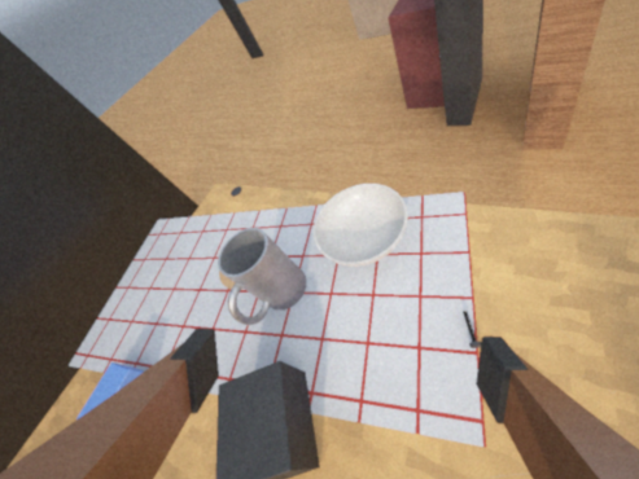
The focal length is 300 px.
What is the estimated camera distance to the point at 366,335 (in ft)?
1.179

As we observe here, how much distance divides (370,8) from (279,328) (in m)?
2.632

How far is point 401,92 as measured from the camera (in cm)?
180.4

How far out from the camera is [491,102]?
1.453 meters

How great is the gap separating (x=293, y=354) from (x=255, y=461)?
0.120m

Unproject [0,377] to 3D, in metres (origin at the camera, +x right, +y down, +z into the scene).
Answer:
(-0.579, 0.249, 0.618)

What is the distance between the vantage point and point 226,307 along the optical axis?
470 mm

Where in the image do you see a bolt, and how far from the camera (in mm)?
(475, 341), 302 mm

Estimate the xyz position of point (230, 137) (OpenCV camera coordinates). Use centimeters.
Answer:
(-68.3, -79.7, 234.4)

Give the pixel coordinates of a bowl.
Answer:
(360, 224)

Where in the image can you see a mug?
(263, 277)

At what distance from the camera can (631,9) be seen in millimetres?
1403

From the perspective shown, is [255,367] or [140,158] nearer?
[255,367]

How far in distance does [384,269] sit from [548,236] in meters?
0.197

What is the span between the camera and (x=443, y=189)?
129.6 cm

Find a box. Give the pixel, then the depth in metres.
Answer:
[263, 430], 0.291 metres

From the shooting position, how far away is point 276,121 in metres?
2.210

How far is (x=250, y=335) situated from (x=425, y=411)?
23.6 cm

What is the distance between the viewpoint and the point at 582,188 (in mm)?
1046
